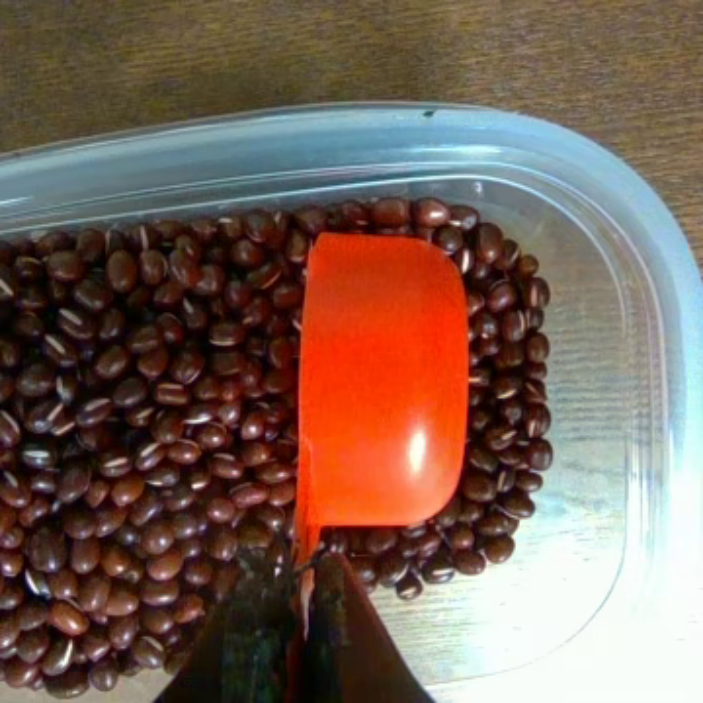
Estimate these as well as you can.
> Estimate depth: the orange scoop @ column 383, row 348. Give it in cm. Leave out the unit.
10.9
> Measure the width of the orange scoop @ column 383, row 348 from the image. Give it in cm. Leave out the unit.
3.0
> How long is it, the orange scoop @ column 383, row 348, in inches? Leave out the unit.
2.1
